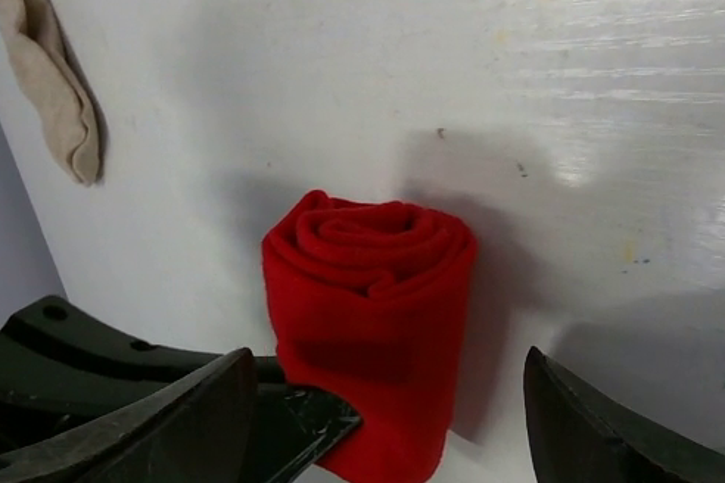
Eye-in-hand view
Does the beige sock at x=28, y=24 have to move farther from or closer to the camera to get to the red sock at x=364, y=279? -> closer
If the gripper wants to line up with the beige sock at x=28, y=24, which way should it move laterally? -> left
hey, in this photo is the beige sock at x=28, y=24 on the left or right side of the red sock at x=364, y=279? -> left
